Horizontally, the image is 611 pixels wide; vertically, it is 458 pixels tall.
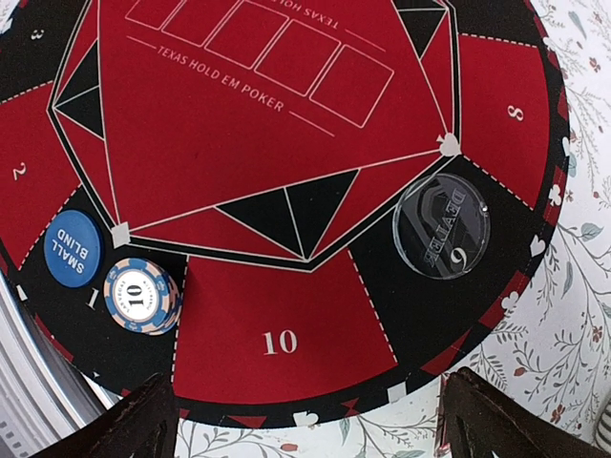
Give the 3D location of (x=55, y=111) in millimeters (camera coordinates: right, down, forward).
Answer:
(-173, -80, 168)

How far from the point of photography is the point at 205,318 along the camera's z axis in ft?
0.562

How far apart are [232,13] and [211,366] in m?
0.218

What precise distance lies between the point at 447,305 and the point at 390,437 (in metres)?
0.095

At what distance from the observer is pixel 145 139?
17.1 centimetres

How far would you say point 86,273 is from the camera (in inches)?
6.45

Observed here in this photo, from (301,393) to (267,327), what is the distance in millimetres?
46

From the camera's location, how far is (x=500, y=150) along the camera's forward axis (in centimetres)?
18.1

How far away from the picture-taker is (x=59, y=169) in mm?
168

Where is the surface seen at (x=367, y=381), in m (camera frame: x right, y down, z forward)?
(0.035, 0.091, 0.175)

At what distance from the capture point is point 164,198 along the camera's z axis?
171 mm

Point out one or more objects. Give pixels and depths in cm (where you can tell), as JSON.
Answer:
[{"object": "poker mat", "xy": [277, 287], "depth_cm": 17.4}, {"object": "clear dealer button", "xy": [441, 225]}, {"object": "small-blind button", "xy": [73, 247], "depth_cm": 16.4}, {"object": "striped chip", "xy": [143, 295], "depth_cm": 15.0}]

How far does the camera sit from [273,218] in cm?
17.4

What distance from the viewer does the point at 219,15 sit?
0.174m

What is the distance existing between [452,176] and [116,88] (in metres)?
0.213
